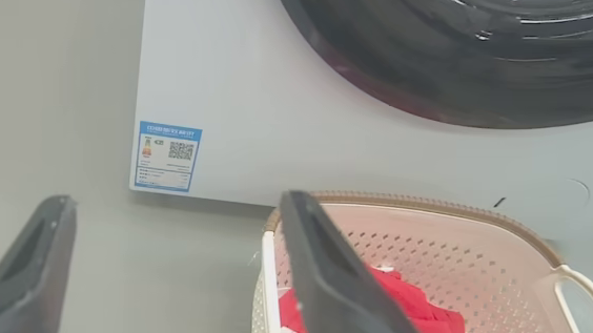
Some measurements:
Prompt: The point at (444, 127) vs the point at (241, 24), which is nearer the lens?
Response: The point at (241, 24) is nearer.

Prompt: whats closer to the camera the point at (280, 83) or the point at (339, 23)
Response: It looks like the point at (339, 23) is nearer.

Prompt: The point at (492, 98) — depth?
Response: 483 mm or so.

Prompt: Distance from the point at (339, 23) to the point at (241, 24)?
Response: Looks like 85 mm.

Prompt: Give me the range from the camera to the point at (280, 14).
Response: 450 mm.

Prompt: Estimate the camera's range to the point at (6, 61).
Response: I'd estimate 751 mm.

